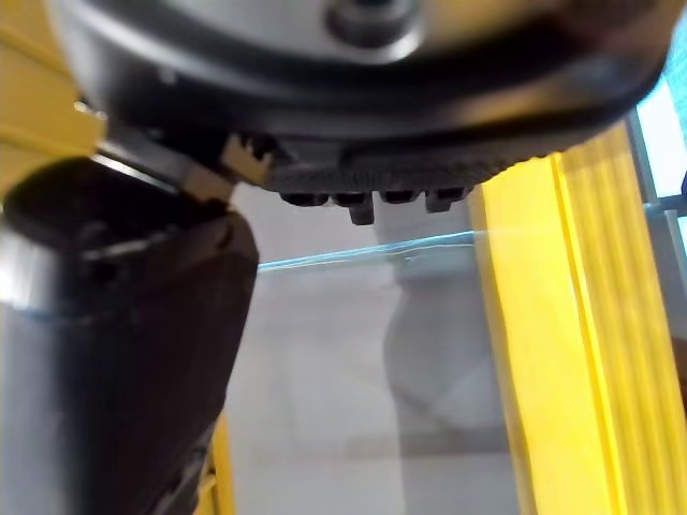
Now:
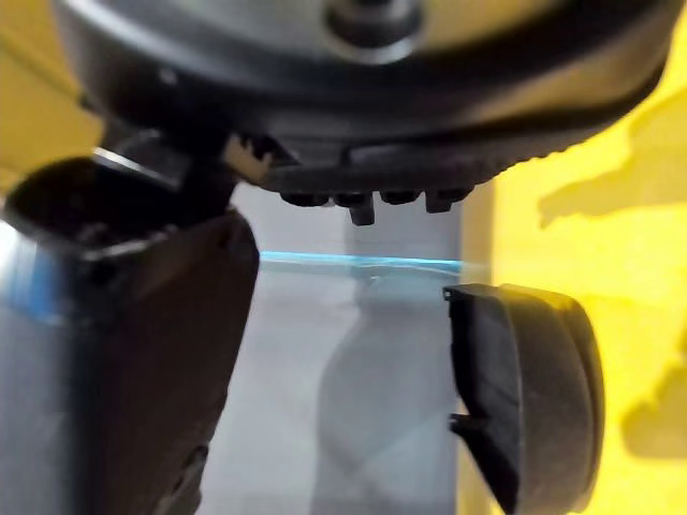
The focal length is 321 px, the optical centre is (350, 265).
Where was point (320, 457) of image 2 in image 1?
[397, 404]
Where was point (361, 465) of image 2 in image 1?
[430, 405]
